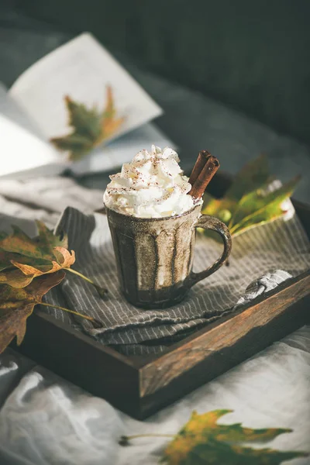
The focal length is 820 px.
From where the picture was taken, the cinnamon stick near (204, 176) is about 66.6 cm away.
From where the picture was taken, the white book page near (82, 86) is about 109.1 cm away.
From where the picture was taken, the autumn leaf on tray near (251, 198) is about 79.9 cm away.
